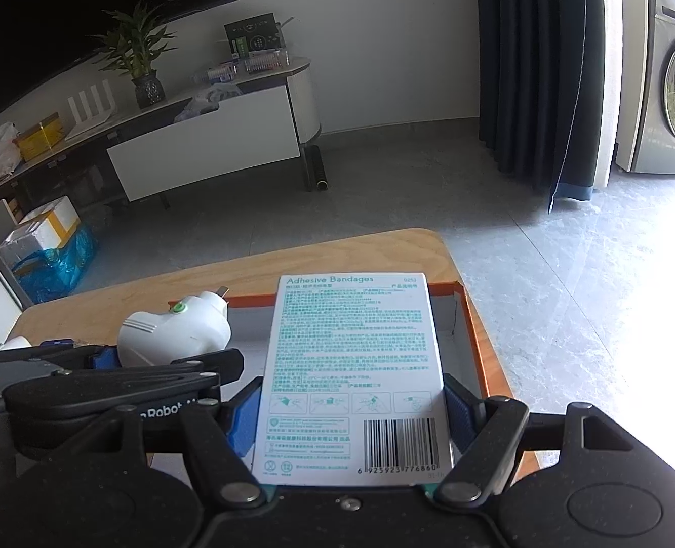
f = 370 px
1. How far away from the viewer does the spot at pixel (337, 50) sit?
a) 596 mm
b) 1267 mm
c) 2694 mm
b) 1267 mm
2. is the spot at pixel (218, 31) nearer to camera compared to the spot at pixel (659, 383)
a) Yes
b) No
b) No
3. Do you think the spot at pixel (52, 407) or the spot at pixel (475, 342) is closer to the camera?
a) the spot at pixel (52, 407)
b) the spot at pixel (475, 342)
a) the spot at pixel (52, 407)
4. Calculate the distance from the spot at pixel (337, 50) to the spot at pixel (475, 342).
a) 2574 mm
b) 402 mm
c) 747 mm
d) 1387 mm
d) 1387 mm
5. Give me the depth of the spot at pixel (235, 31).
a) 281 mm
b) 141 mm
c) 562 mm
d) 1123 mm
d) 1123 mm
